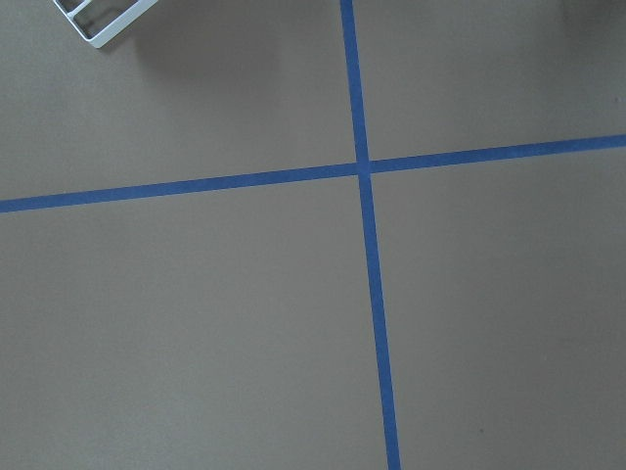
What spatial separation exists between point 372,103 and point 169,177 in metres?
0.17

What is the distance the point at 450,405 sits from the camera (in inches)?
14.30

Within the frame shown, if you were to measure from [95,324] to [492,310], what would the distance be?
32.0 cm

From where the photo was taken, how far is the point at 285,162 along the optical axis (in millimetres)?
364

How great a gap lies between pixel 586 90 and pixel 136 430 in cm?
45.2

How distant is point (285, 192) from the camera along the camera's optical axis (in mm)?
365

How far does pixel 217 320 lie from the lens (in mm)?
367

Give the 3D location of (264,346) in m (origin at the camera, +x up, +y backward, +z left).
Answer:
(-0.087, -0.367, 0.039)

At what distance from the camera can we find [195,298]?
14.47 inches

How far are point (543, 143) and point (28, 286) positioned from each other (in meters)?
0.43

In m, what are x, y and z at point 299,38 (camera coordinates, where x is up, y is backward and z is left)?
(0.159, -0.363, 0.011)

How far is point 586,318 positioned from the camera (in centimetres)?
36.0

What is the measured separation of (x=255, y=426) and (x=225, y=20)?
327 millimetres

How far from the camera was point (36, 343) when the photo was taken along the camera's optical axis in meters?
0.37

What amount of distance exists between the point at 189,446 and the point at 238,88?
292 mm

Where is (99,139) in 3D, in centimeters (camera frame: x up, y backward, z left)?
(7.9, -36.8, 17.3)

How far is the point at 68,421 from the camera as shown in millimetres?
371

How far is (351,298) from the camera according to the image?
1.195 feet
